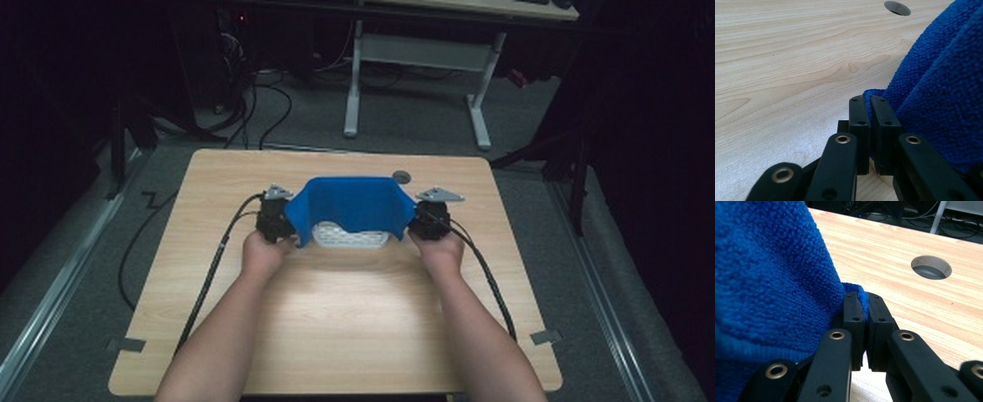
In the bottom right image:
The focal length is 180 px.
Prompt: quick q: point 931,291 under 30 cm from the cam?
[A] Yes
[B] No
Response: A

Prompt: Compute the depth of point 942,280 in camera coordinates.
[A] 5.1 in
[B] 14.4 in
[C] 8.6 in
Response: C

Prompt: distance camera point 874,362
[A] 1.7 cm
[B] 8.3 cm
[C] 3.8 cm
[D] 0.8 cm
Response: B

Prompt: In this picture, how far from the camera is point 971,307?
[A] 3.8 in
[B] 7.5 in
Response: B

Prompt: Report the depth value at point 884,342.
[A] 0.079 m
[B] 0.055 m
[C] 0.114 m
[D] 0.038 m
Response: A

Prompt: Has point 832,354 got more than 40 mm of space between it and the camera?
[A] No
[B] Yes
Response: B

